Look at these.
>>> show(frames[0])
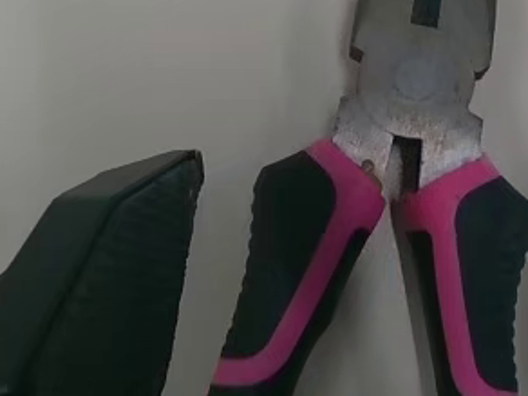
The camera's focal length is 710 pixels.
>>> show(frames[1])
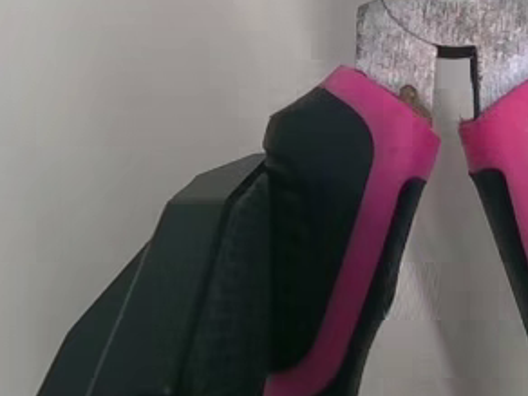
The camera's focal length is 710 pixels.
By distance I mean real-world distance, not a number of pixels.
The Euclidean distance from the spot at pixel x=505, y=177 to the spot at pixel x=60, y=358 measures 5.2 centimetres.
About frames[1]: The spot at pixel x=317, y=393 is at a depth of 8.6 centimetres.
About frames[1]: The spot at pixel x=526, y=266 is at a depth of 7.8 centimetres.
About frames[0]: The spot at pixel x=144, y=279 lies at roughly 8.2 centimetres from the camera.
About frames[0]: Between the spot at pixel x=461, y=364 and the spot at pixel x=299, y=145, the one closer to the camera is the spot at pixel x=461, y=364.
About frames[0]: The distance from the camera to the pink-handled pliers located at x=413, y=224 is 11.6 centimetres.
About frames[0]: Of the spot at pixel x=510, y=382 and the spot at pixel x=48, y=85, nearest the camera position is the spot at pixel x=510, y=382.
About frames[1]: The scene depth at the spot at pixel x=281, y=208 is 8.9 centimetres.
